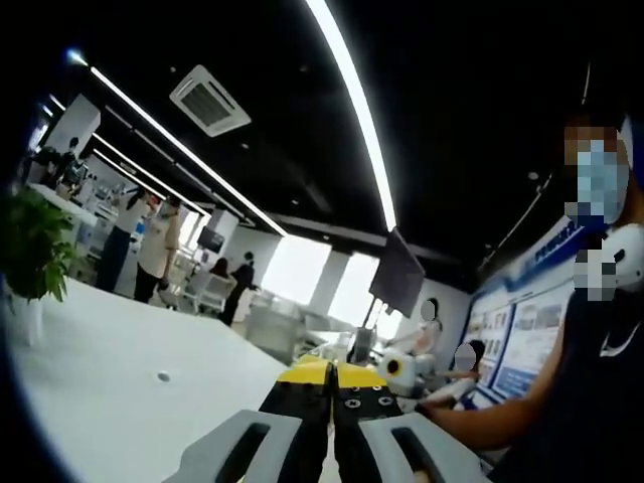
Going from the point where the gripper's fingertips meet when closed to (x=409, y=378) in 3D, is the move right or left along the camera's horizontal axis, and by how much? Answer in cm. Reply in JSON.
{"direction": "right", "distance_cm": 10.9}

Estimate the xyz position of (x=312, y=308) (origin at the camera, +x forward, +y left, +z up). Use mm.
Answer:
(5194, 509, -1126)

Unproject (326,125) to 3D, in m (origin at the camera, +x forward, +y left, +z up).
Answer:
(1.911, 0.069, 1.449)

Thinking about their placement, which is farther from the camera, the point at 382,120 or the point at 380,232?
the point at 380,232

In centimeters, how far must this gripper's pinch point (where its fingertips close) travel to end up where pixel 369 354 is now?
123.3

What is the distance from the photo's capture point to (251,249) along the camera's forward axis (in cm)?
612.8

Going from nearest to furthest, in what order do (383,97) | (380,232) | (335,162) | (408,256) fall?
(408,256)
(383,97)
(335,162)
(380,232)

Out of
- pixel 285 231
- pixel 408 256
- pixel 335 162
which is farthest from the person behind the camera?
pixel 285 231

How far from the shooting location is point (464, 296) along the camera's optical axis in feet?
13.394

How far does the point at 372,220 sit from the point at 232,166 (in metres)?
2.766

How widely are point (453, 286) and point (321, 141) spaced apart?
4.007m

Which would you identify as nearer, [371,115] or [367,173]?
[371,115]

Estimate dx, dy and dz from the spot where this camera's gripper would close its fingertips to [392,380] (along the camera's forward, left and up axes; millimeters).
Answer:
(145, -90, -122)

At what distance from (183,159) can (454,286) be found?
6.750m

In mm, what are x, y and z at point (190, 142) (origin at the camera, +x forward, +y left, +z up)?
(2638, 2468, 2090)

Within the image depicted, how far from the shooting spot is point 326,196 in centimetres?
347.5

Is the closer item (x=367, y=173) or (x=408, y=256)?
(x=408, y=256)

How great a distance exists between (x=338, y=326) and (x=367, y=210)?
2713mm

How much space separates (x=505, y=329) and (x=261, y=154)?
159.43 inches

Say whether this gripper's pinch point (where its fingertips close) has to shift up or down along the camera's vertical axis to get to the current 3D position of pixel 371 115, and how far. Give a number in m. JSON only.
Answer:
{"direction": "up", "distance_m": 1.173}

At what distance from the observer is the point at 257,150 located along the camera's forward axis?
265.5cm

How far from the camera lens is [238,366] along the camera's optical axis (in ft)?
2.423

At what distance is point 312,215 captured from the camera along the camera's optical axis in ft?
15.226

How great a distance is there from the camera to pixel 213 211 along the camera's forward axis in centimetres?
583.9

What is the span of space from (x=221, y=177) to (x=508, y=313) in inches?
205.58

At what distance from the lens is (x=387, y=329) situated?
168.76 inches

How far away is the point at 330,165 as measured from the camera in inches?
103.05
